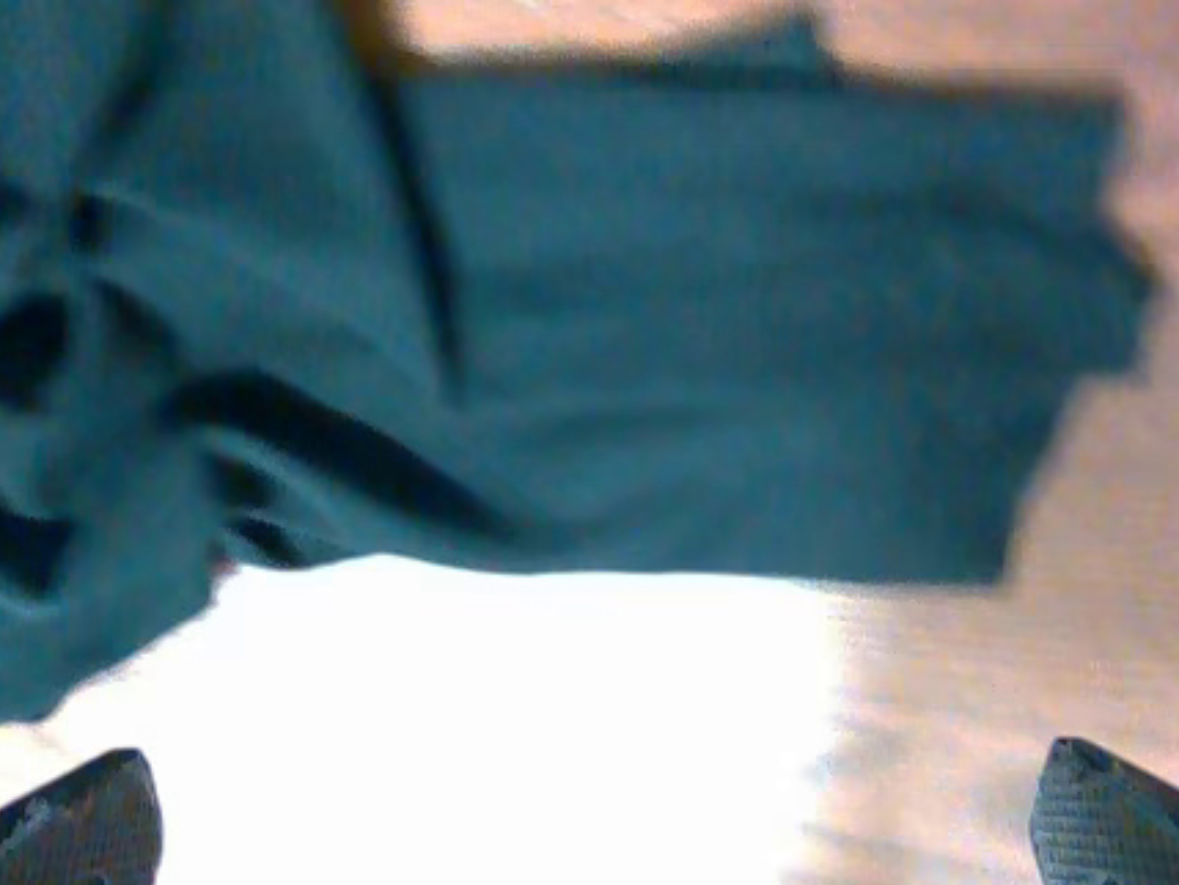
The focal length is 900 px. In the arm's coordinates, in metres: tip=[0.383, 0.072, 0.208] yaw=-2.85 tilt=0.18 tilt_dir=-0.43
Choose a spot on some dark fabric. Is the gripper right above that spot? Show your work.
Dark fabric: pixel (185, 300)
Where the gripper would land: (678, 399)
Error right in the image: about -0.167 m
Error up in the image: about 0.030 m
Image right, in the arm's axes = (cos(yaw), sin(yaw)) = (cos(-2.85), sin(-2.85)) = (-0.958, -0.287)
Image up, in the arm's axes = (-sin(yaw), cos(yaw)) = (0.287, -0.958)
Move = error right * image right + error up * image up = -0.167 * (-0.958, -0.287) + 0.030 * (0.287, -0.958) = (0.169, 0.019) m
Target = tip + move = (0.383, 0.072) + (0.169, 0.019) = (0.552, 0.091) m
Distance to move = sqrt(0.169^2 + 0.019^2) = 0.170 m
Lined up (within 0.02 m)? 0.170 >= 0.02, so no
